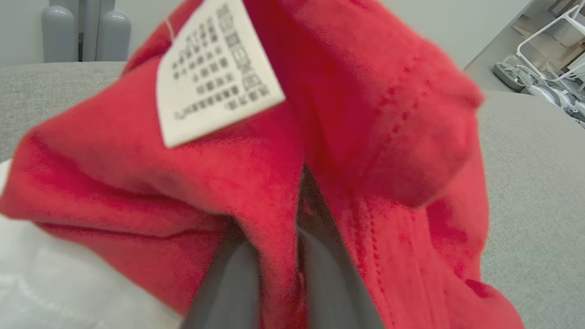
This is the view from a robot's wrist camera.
> What's the range from the camera to the point at (558, 117) (millimetres)? A rough figure will do. Digits only.
634
> Work out how far the point at (573, 170) is from the point at (80, 28). I need it in millimetres. A rough figure will do. Digits only.
717
> Of the two, the point at (573, 170) and the point at (513, 37), which is closest to the camera?
point at (573, 170)
> How far into the scene is the point at (460, 41), counting from the camera (millimetres)? A rough figure will do. Digits only.
857
> Checking: how far is the point at (80, 28) from my camera right now (millimetres)? A rough figure will do. Digits only.
435
> I need to know: is the point at (466, 14) nearer the camera than the point at (491, 116) is?
No
> Please estimate how far the point at (466, 14) lies from the point at (558, 117). I need it in millimetres. A rough figure will do. Digits only.
312
